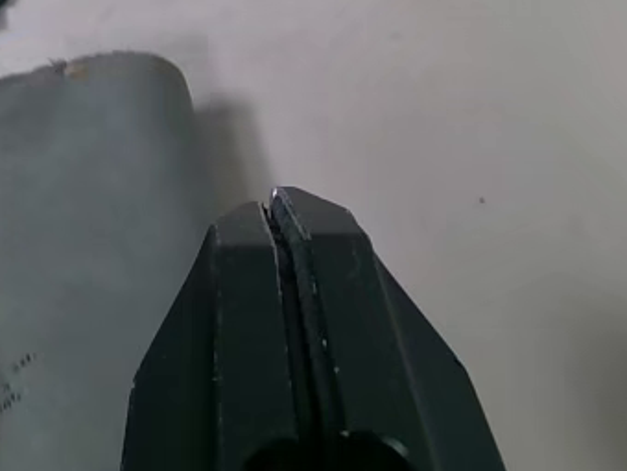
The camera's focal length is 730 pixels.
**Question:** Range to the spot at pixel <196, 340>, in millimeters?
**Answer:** 69

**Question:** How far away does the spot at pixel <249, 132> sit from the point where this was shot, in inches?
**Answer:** 6.8

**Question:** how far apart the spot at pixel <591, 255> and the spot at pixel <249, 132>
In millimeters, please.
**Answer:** 77

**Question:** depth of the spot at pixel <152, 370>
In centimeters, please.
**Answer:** 6.6

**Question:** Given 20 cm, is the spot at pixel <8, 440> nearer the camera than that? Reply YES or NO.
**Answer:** YES

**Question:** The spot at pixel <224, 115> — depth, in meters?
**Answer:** 0.177

